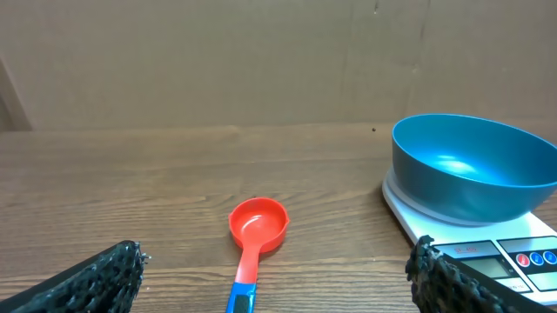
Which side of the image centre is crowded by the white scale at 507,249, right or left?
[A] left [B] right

[B]

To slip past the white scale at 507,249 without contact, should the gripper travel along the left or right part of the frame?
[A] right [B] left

[B]

